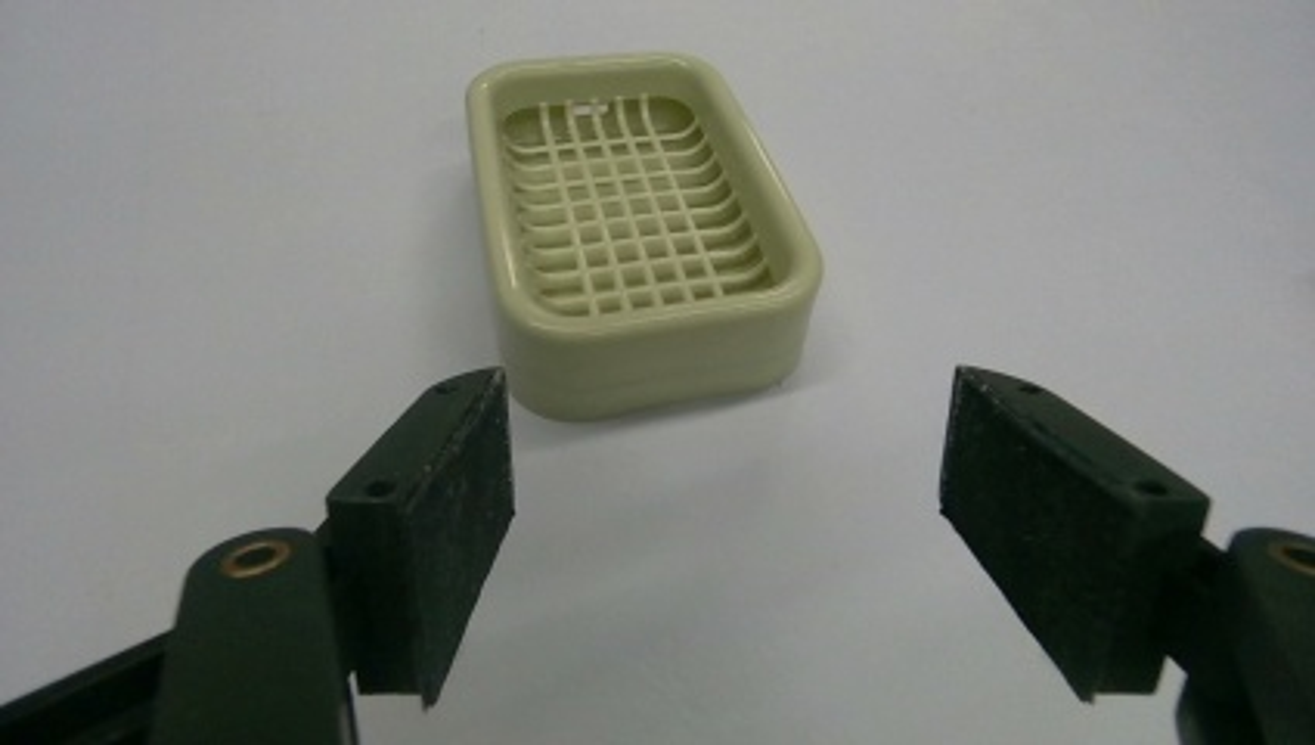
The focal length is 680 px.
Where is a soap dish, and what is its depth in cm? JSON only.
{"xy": [640, 225], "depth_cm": 20.2}
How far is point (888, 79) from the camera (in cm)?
29.0
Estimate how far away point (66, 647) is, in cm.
13.7
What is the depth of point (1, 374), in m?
0.175
